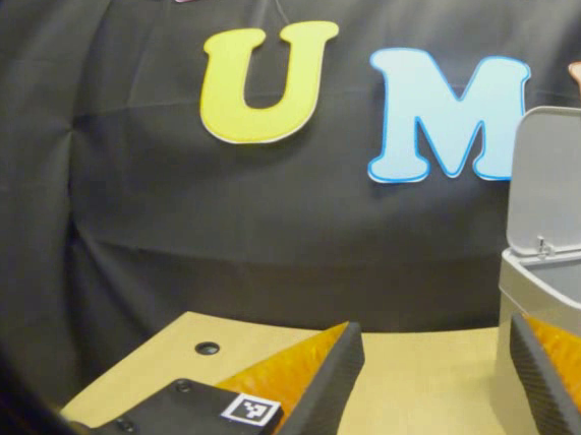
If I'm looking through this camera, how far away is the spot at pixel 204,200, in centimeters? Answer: 76.6cm
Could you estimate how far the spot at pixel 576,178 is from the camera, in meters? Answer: 0.291m
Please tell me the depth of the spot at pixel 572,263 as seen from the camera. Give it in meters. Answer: 0.302m
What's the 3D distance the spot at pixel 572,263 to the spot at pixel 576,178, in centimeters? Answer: 13.5cm
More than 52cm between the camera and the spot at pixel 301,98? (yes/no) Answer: Yes
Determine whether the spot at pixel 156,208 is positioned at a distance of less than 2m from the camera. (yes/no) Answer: Yes
